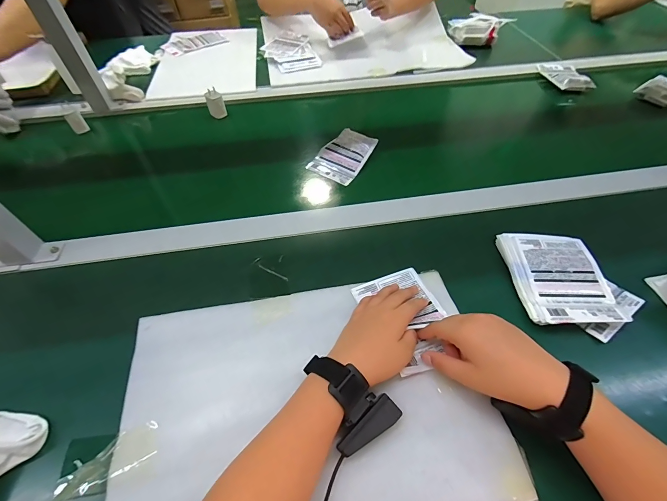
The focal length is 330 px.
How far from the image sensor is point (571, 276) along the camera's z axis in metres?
0.442

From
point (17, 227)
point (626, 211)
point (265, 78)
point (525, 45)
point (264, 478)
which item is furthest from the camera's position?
point (525, 45)

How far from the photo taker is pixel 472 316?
0.337 meters

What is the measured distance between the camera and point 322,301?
436 mm

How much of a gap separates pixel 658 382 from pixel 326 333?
39.3 centimetres

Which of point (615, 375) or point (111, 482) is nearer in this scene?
point (111, 482)

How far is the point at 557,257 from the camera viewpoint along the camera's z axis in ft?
1.514

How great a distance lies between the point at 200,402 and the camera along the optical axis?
1.192 ft

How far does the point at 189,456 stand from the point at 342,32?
100.8 cm

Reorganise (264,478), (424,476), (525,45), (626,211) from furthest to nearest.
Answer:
(525,45)
(626,211)
(424,476)
(264,478)

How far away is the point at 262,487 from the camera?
0.270m

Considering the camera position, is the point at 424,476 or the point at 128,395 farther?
the point at 128,395

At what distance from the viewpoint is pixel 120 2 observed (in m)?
1.664

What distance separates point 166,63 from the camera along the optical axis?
0.890 metres

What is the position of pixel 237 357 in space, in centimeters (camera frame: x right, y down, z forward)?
(-11.6, 12.9, 39.4)

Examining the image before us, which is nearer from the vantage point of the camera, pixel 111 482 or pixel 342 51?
pixel 111 482

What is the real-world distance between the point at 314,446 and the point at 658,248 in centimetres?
65.0

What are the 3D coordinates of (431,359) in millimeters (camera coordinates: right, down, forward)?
(108, 120, 359)

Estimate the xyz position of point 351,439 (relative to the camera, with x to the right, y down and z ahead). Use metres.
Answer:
(0.017, 0.185, 0.319)

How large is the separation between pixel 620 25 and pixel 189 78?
151.9 cm

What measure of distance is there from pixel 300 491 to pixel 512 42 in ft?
4.439

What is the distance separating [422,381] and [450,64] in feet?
2.637

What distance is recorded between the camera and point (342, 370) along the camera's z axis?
12.55 inches
